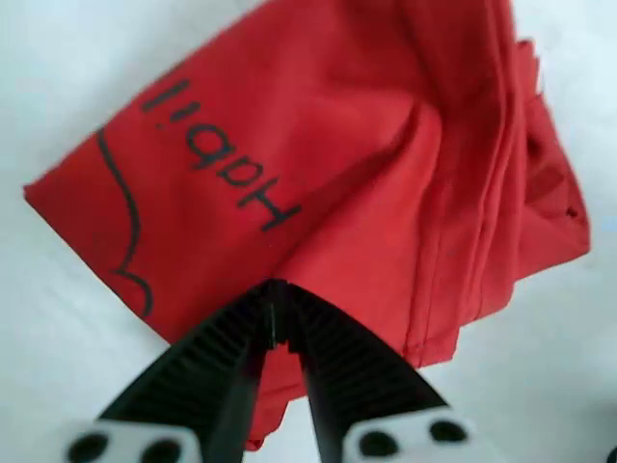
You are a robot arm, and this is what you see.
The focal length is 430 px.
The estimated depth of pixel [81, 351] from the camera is 20.7 cm.
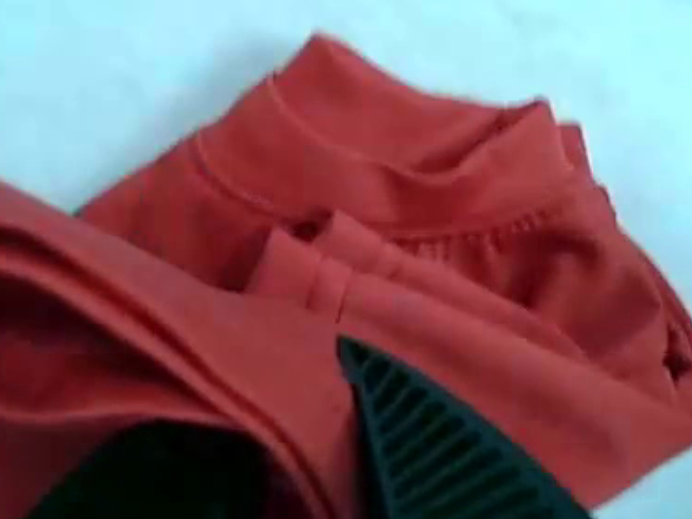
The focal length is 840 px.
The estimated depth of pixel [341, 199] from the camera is 16.9 cm.
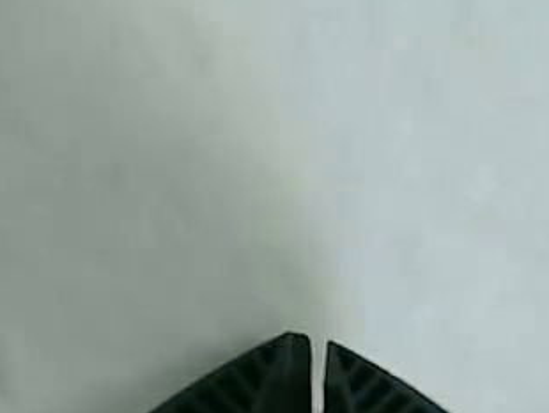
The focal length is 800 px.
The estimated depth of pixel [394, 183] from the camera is 12.2 cm.
